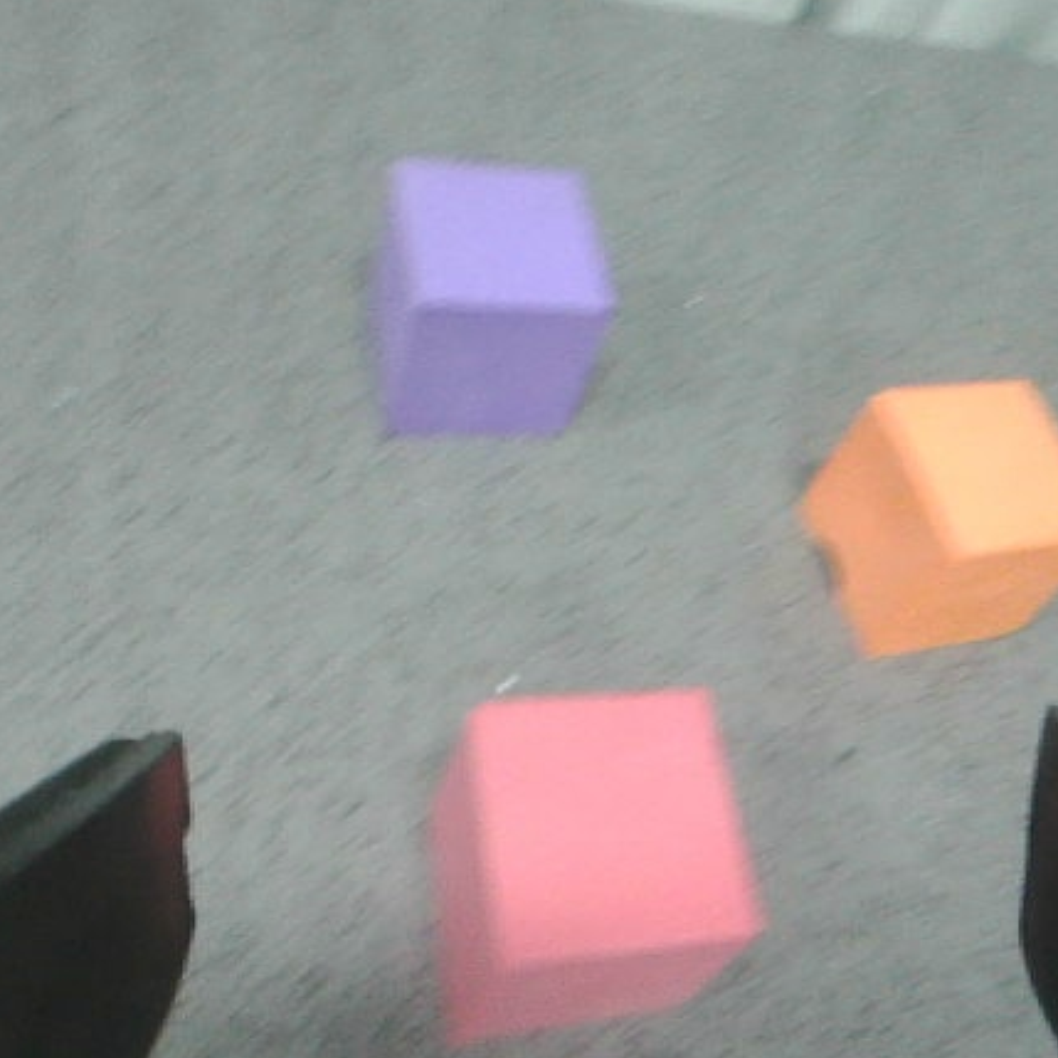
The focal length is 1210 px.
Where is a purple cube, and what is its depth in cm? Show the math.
Location: (492, 277)
Edge pixels: (494, 166), (494, 432)
Span in the image = 432 - 166 = 266 px
Real span ~ 8.5 cm
Depth = focal length * real span / span in the image = 1210 * 8.5 / 266 = 38.7 cm
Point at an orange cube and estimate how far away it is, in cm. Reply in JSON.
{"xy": [953, 511], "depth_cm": 35.8}
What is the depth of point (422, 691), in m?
0.343
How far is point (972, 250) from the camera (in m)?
0.544
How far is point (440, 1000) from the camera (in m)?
0.297
